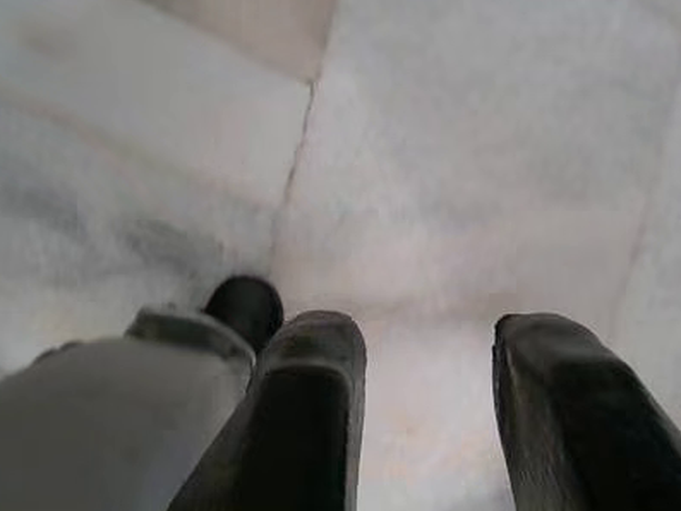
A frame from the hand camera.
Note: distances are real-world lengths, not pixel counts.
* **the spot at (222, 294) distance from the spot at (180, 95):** 17.5 centimeters
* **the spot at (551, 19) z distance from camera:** 61.9 centimeters
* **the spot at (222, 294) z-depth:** 60.4 centimeters
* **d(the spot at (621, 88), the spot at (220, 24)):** 36.4 centimeters
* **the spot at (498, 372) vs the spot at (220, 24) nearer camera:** the spot at (498, 372)
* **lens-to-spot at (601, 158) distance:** 62.3 centimeters
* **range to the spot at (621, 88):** 62.2 centimeters
